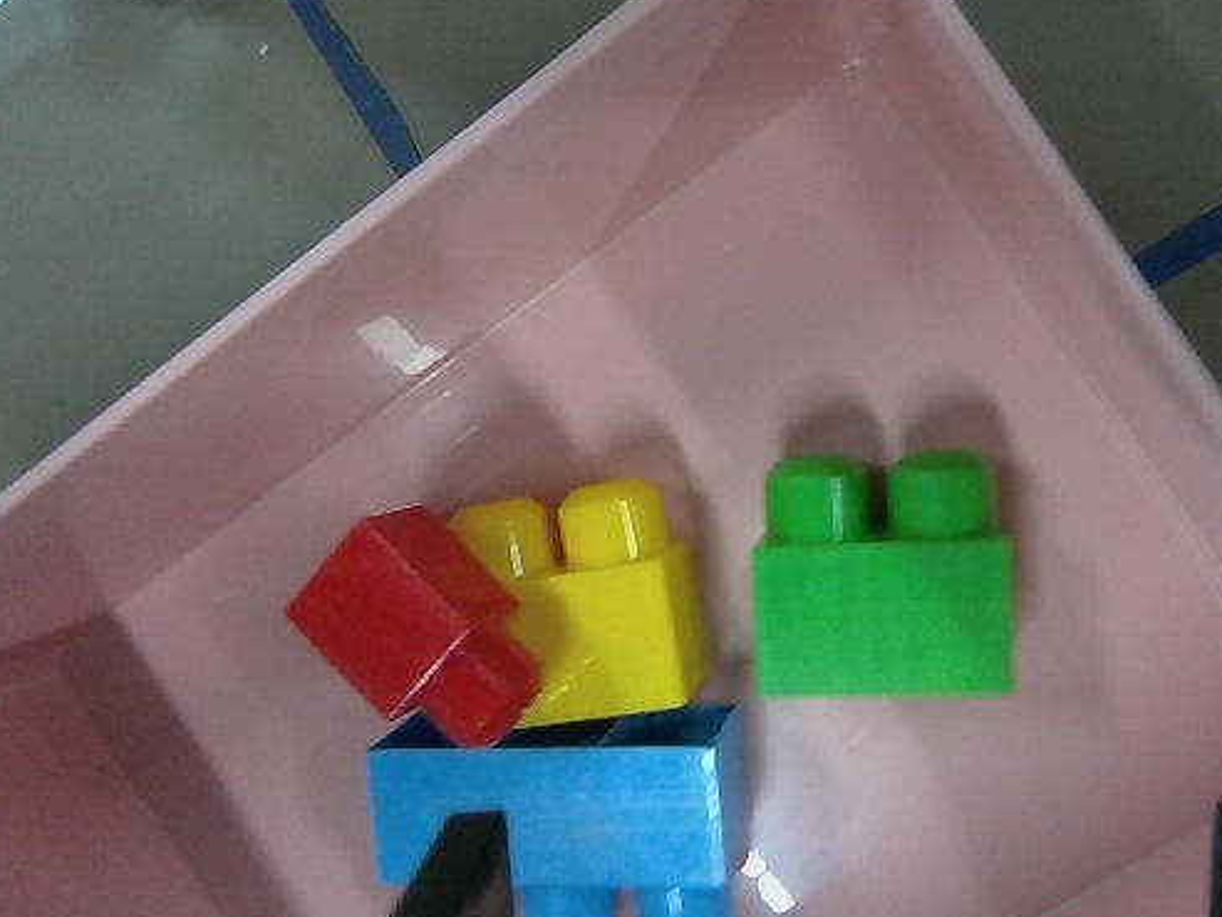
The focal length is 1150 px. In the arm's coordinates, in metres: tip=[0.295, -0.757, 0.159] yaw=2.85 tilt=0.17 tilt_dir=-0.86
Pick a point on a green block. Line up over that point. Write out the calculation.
Green block: at (871, 605)
Where the gripper would land: (891, 648)
Error right in the picture ≈ -0.005 m
Error up in the picture ≈ 0.010 m
Picture right, in the arm's axes = (cos(yaw), sin(yaw)) = (cos(2.85), sin(2.85)) = (-0.958, 0.287)
Picture up, in the arm's axes = (-sin(yaw), cos(yaw)) = (-0.287, -0.958)
Move = error right × picture right + error up × picture up = -0.005 × (-0.958, 0.287) + 0.010 × (-0.287, -0.958) = (0.002, -0.011) m
Target = tip + move = (0.295, -0.757) + (0.002, -0.011) = (0.297, -0.768) m
Distance to move = √(0.002² + (-0.011)²) = 0.011 m
Lined up before the move (within 0.02 m)? 0.011 < 0.02, so yes
